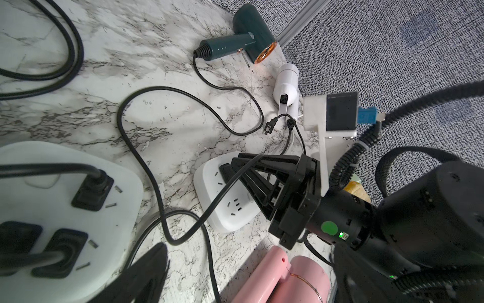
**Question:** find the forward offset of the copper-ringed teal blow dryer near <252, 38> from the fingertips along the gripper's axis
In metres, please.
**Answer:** Along the gripper's pointing direction, the copper-ringed teal blow dryer near <252, 38> lies ahead of the fingertips by 0.417 m.

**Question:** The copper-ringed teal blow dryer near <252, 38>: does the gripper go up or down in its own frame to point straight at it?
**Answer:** For pointing at the copper-ringed teal blow dryer near <252, 38>, the required vertical shift in the gripper's frame is up.

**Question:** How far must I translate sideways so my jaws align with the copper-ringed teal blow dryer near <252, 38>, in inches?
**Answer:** The left/right displacement of the copper-ringed teal blow dryer near <252, 38> relative to the tool tip is 0.6 in to the right.

